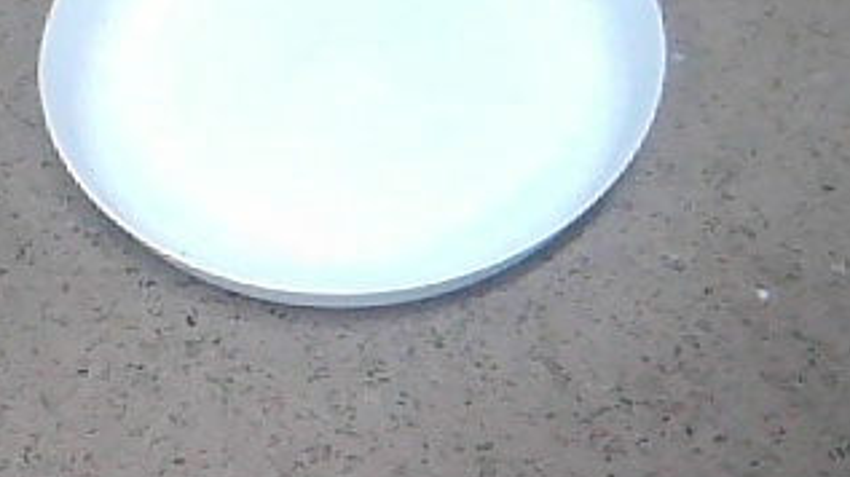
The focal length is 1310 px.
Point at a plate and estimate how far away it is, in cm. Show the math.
Position in the image: (347, 71)
Edges: (41, 69), (663, 69)
Size in the image = 663 - 41 = 622 px
Real size: about 18.2 cm
Distance = focal length * real size / size in the image = 1310 * 18.2 / 622 = 38.3 cm
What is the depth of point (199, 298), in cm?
36.9
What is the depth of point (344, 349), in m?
0.36
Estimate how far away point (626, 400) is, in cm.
34.3
